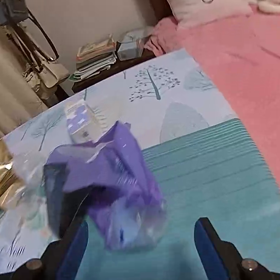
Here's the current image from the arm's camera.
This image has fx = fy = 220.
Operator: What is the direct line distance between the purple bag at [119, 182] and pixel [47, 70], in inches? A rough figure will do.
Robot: 38 inches
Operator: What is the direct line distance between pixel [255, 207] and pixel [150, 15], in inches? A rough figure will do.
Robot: 50 inches
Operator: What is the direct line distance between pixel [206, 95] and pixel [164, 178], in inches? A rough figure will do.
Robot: 5 inches
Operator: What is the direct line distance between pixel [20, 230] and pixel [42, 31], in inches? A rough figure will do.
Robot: 41 inches
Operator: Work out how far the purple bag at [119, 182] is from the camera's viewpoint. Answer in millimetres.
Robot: 159 millimetres
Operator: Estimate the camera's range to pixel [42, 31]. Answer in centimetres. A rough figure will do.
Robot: 93 centimetres
